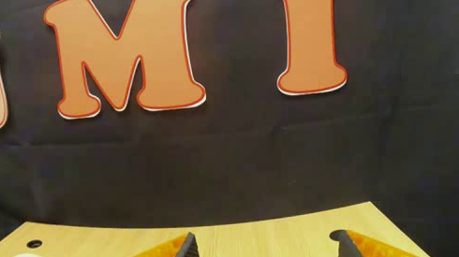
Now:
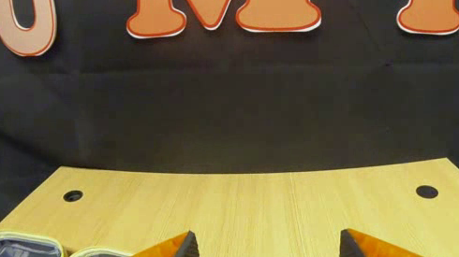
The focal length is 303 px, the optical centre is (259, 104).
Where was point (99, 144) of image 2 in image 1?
[52, 205]
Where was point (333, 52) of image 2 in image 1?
[224, 122]
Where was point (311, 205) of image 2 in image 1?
[229, 253]
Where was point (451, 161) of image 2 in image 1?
[374, 204]
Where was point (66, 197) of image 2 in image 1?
[28, 245]
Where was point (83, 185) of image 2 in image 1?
[43, 236]
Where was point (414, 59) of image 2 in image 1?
[302, 118]
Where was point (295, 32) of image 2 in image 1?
[186, 108]
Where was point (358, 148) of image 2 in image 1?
[269, 200]
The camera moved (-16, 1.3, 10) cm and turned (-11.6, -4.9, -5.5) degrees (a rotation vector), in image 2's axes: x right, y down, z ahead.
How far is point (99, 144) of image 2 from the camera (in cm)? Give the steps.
Match in image 1: (52, 205)
Lens distortion: too large to triangulate
Depth ≈ 68.3 cm
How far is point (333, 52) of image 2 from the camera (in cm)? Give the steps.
Match in image 1: (224, 122)
Lens distortion: too large to triangulate
Depth ≈ 56.1 cm
